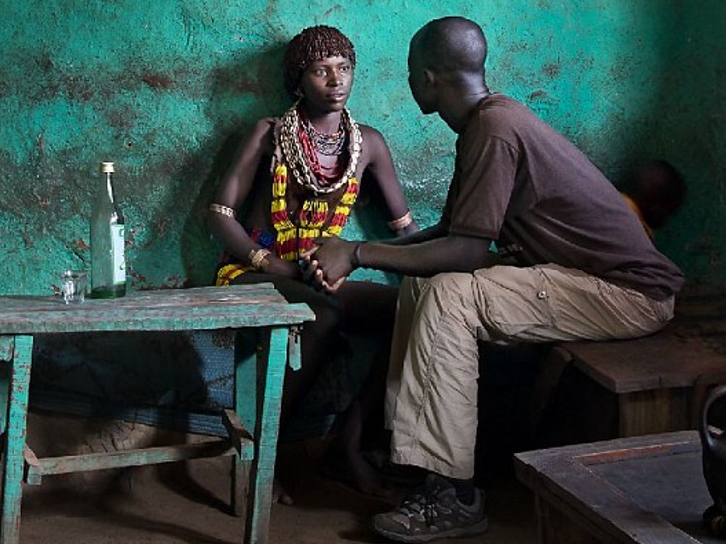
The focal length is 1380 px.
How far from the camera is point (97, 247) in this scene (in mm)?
3655

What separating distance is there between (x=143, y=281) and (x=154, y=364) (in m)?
0.38

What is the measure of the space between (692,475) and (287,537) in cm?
144

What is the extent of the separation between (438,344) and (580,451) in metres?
0.99

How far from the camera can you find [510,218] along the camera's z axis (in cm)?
394

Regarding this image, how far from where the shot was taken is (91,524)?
3.92 metres

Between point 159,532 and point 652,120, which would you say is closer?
point 159,532

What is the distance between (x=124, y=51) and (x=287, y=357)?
118 cm

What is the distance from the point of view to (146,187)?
4.35m

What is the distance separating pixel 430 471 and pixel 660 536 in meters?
1.47

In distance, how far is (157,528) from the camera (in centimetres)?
390

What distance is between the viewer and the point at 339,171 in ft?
14.0

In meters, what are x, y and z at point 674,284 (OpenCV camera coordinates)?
(0.89, 0.03, 4.04)

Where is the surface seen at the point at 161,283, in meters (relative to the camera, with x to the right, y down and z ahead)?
(-0.65, 0.03, 4.42)

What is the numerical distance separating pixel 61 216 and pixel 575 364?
5.38 feet

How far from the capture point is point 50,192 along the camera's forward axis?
14.1 feet

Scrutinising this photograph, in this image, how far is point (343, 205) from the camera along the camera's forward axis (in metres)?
4.26

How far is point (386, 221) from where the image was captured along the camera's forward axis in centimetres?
446

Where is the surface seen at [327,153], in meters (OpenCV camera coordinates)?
(-0.11, -0.37, 4.29)
